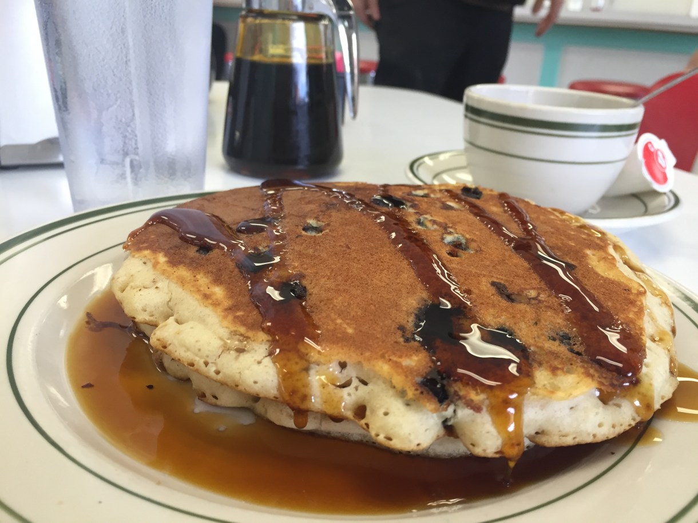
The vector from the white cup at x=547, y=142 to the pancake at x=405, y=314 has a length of eighteen centimetres.
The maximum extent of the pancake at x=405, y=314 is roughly eighteen centimetres.
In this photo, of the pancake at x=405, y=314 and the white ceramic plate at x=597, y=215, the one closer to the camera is the pancake.
